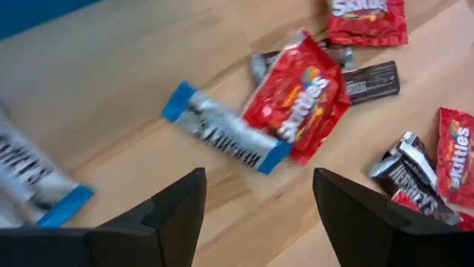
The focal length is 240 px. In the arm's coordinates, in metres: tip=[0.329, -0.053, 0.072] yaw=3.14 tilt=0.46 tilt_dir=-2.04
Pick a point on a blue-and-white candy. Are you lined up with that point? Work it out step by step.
Blue-and-white candy: at (221, 133)
Where the gripper would land: (230, 166)
Error right in the image ≈ -0.009 m
Error up in the image ≈ 0.024 m
Image right, in the arm's axes = (cos(yaw), sin(yaw)) = (cos(3.14), sin(3.14)) = (-1.000, 0.002)
Image up, in the arm's axes = (-sin(yaw), cos(yaw)) = (-0.002, -1.000)
Move = error right × image right + error up × image up = -0.009 × (-1.000, 0.002) + 0.024 × (-0.002, -1.000) = (0.009, -0.024) m
Target = tip + move = (0.329, -0.053) + (0.009, -0.024) = (0.338, -0.077) m
Distance to move = √(0.009² + (-0.024)²) = 0.026 m
Lined up (within 0.02 m)? 0.026 ≥ 0.02, so no
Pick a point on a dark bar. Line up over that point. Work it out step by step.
Dark bar: at (370, 81)
Where the gripper would land: (230, 166)
Error right in the image ≈ 0.117 m
Error up in the image ≈ 0.069 m
Image right, in the arm's axes = (cos(yaw), sin(yaw)) = (cos(3.14), sin(3.14)) = (-1.000, 0.002)
Image up, in the arm's axes = (-sin(yaw), cos(yaw)) = (-0.002, -1.000)
Move = error right × image right + error up × image up = 0.117 × (-1.000, 0.002) + 0.069 × (-0.002, -1.000) = (-0.117, -0.069) m
Target = tip + move = (0.329, -0.053) + (-0.117, -0.069) = (0.212, -0.122) m
Distance to move = √((-0.117)² + (-0.069)²) = 0.136 m
Lined up already (within 0.02 m)? 0.136 ≥ 0.02, so no
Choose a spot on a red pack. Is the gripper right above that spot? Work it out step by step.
Red pack: at (304, 96)
Where the gripper would land: (230, 166)
Error right in the image ≈ 0.052 m
Error up in the image ≈ 0.052 m
Image right, in the arm's axes = (cos(yaw), sin(yaw)) = (cos(3.14), sin(3.14)) = (-1.000, 0.002)
Image up, in the arm's axes = (-sin(yaw), cos(yaw)) = (-0.002, -1.000)
Move = error right × image right + error up × image up = 0.052 × (-1.000, 0.002) + 0.052 × (-0.002, -1.000) = (-0.052, -0.052) m
Target = tip + move = (0.329, -0.053) + (-0.052, -0.052) = (0.277, -0.105) m
Distance to move = √((-0.052)² + (-0.052)²) = 0.074 m
Lined up (within 0.02 m)? 0.074 ≥ 0.02, so no
